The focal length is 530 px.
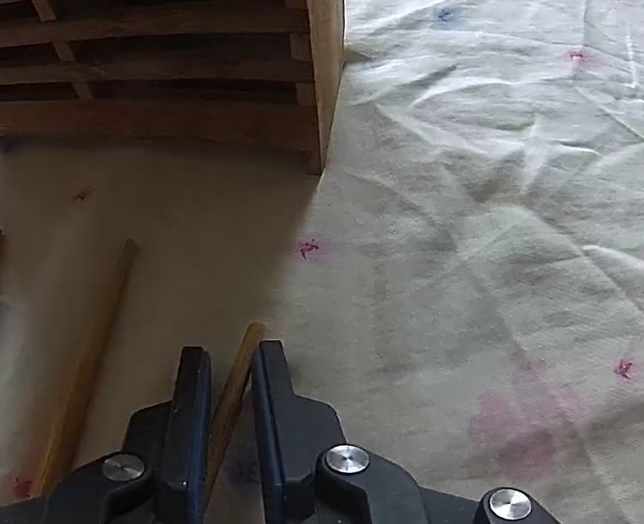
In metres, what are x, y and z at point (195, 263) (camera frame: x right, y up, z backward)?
(-0.035, -0.001, -0.146)

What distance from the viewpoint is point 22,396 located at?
0.124 metres

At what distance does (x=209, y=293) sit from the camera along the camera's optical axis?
0.141 m

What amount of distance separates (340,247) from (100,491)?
93 mm

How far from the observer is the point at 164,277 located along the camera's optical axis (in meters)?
0.144

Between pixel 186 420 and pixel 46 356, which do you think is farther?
pixel 46 356

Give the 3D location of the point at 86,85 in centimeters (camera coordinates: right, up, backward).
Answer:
(-7.1, 5.4, -14.5)

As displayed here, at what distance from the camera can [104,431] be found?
0.120 meters

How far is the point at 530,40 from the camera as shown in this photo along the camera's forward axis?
0.193 m

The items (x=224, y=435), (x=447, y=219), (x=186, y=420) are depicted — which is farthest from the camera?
(x=447, y=219)

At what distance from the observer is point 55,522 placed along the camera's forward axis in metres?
0.064

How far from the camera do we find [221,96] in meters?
0.144

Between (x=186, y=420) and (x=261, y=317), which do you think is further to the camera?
(x=261, y=317)

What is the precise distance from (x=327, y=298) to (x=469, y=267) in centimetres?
3.9

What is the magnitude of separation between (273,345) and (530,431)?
6.6 centimetres

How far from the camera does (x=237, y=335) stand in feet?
0.442

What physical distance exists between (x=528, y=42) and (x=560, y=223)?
90 mm

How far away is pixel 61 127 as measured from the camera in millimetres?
163

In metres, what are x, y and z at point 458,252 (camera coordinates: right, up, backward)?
(0.038, 0.002, -0.144)

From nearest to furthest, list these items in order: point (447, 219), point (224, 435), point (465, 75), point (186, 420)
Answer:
point (186, 420), point (224, 435), point (447, 219), point (465, 75)

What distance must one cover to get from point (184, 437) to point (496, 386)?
0.075 metres

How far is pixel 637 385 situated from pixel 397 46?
0.145m

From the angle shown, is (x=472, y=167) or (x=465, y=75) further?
(x=465, y=75)
